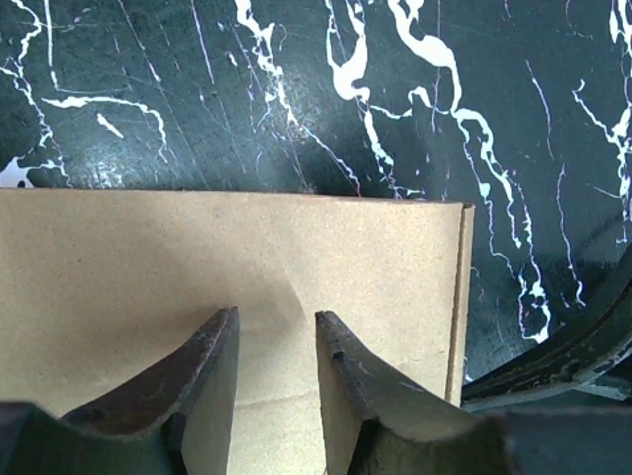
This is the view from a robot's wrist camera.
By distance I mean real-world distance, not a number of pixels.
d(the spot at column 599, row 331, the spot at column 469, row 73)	13cm
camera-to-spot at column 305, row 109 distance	21cm
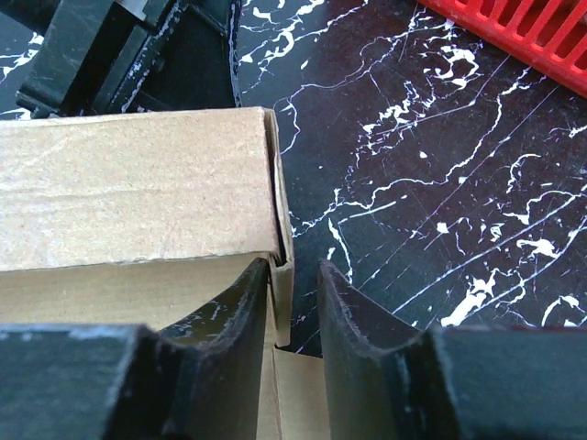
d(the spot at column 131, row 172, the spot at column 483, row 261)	17cm
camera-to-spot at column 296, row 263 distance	18cm
